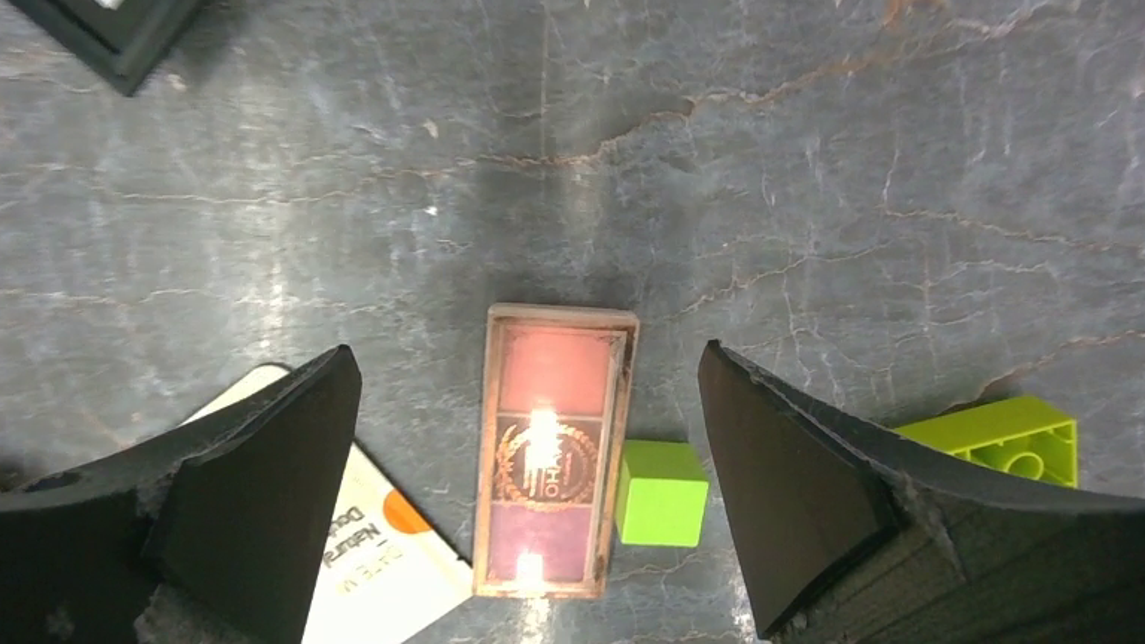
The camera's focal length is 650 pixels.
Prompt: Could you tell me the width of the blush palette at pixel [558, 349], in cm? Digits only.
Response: 4.5

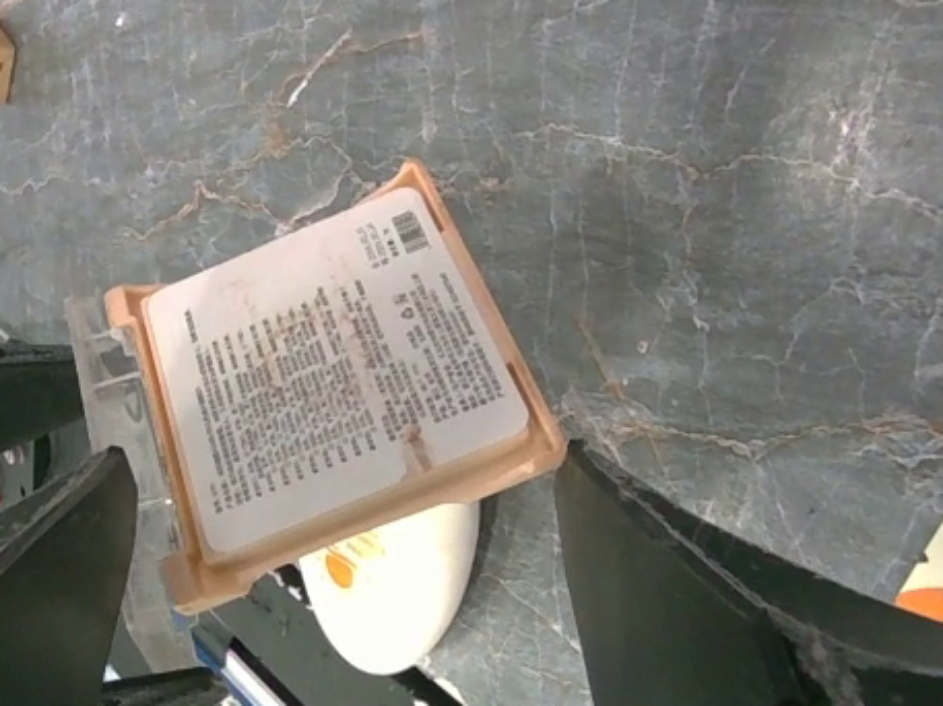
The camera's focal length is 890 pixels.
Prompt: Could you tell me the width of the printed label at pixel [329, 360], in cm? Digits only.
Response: 5.8

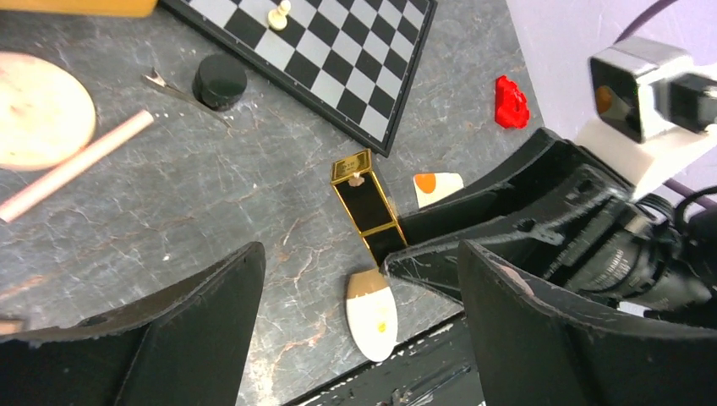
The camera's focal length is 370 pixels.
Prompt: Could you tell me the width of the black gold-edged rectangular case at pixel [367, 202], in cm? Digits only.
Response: 2.3

